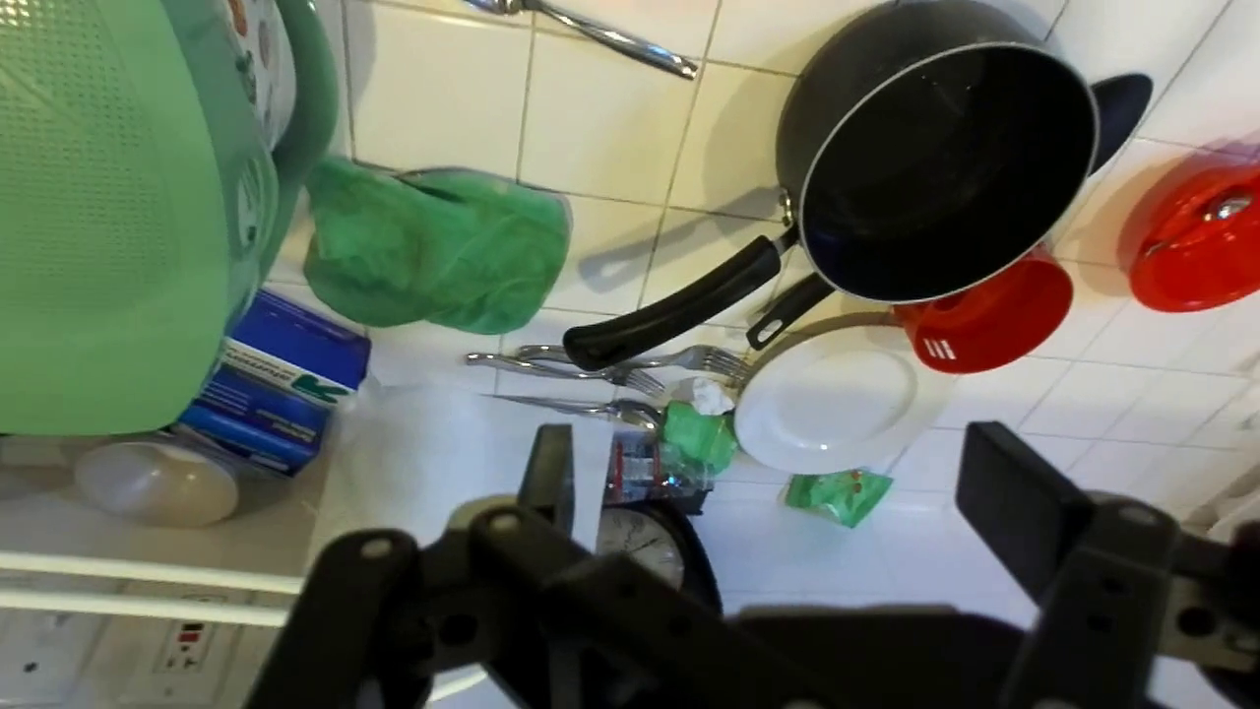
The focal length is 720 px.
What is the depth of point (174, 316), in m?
0.309
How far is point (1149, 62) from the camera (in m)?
0.490
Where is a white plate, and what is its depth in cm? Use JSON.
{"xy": [832, 398], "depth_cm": 68.9}
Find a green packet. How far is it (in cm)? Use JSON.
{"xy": [838, 494], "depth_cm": 76.4}
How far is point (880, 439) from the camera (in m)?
0.731
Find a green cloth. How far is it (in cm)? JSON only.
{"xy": [442, 250], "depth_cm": 53.9}
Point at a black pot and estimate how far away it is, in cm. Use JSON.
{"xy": [944, 167], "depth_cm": 53.0}
